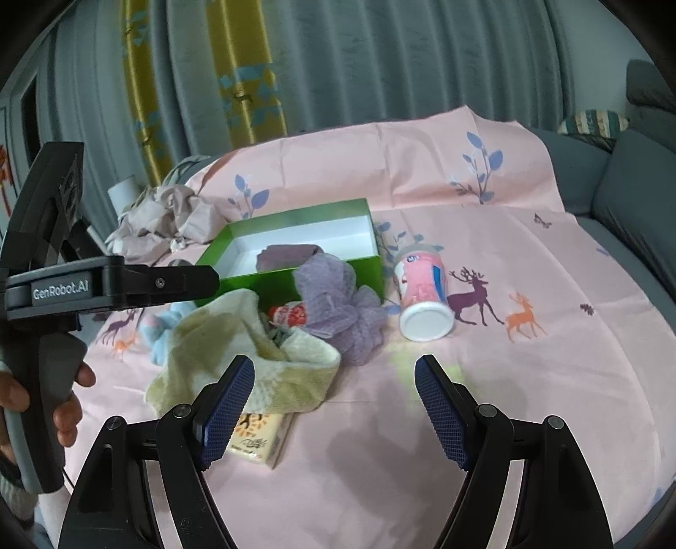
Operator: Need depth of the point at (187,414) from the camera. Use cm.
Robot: 6.8
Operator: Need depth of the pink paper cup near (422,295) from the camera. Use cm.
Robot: 24.2
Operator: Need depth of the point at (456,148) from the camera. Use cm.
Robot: 49.0
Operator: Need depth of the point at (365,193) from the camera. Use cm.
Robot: 57.3
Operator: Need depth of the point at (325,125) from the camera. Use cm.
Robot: 87.2
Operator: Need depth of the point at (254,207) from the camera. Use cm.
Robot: 61.0
